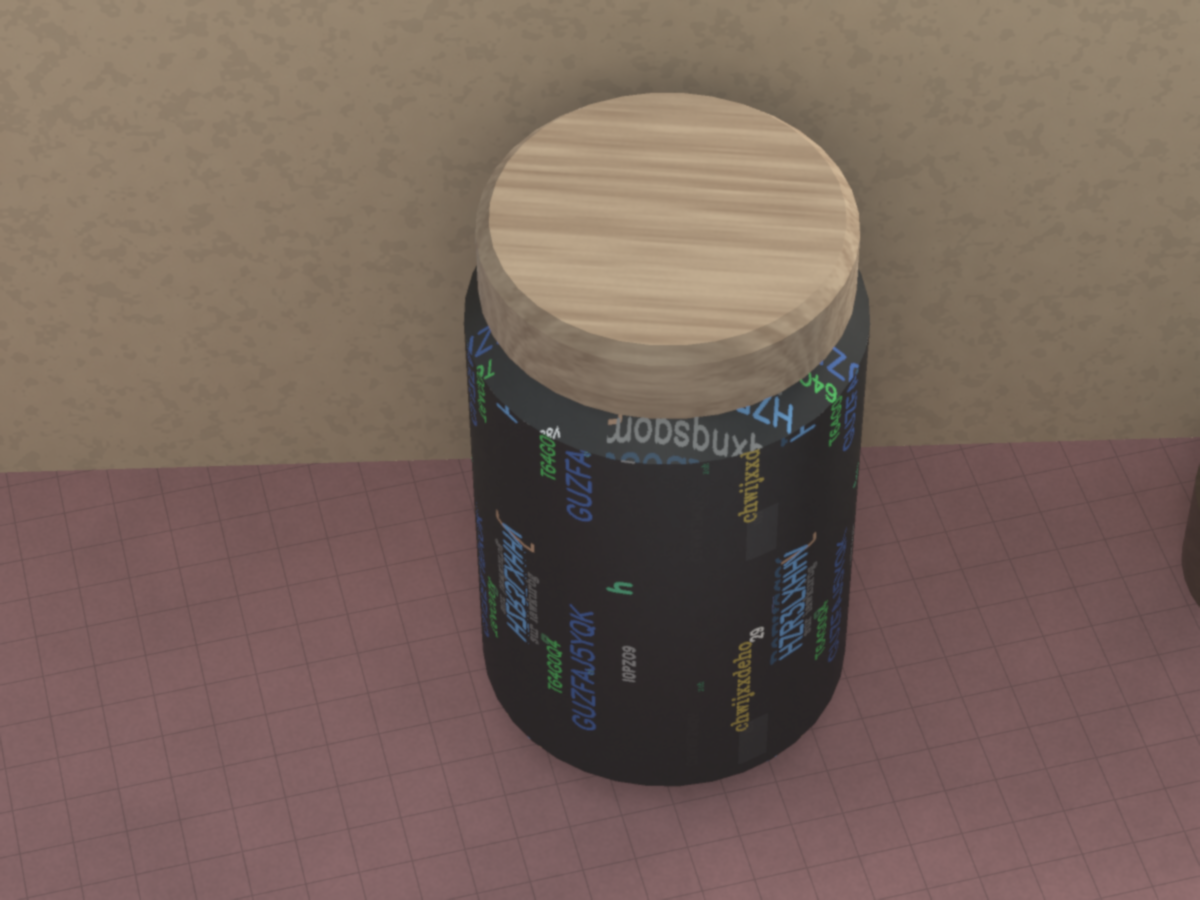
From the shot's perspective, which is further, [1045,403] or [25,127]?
[1045,403]

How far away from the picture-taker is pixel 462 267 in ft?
1.80

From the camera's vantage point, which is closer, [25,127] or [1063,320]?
[25,127]

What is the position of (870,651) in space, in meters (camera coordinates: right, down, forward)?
(0.045, 0.034, 0.555)

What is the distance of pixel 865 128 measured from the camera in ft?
1.73

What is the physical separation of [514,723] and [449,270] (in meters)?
0.08

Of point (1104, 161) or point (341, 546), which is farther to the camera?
point (341, 546)

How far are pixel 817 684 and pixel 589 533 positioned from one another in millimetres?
62

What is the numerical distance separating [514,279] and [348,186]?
74 millimetres

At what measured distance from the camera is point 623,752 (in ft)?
1.72

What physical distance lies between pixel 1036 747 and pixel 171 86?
17.5cm

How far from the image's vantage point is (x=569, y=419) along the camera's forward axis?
1.551ft

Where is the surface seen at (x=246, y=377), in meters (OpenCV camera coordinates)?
(-0.060, -0.012, 0.566)

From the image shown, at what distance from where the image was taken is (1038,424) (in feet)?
1.91

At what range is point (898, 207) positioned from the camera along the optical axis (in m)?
0.54

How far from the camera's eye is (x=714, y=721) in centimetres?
51.8

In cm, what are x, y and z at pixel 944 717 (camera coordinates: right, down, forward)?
(5.7, 4.4, 54.5)

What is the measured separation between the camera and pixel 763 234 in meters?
0.47

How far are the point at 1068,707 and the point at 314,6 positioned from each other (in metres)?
0.17

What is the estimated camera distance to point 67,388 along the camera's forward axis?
56.6cm

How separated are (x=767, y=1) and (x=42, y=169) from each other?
4.68 inches
